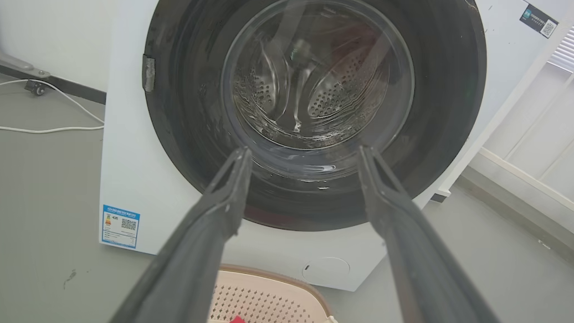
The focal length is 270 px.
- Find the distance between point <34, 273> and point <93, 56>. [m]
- 0.739 m
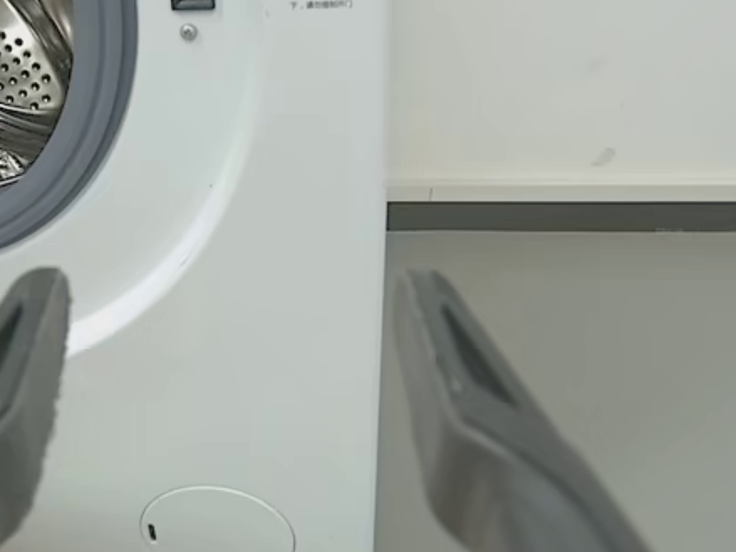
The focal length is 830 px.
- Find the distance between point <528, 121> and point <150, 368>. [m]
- 0.699 m
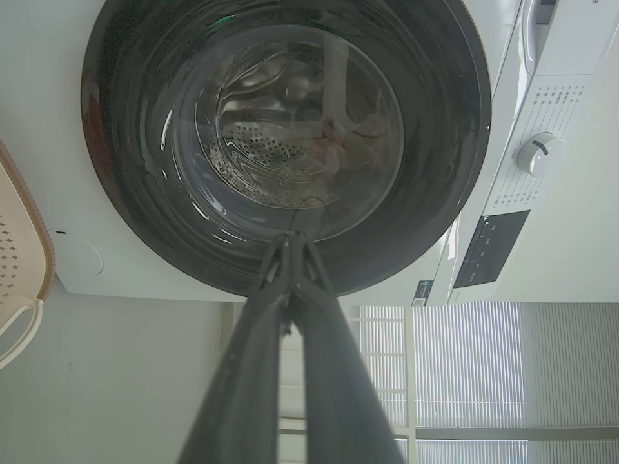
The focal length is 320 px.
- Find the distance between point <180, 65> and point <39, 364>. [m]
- 0.639 m
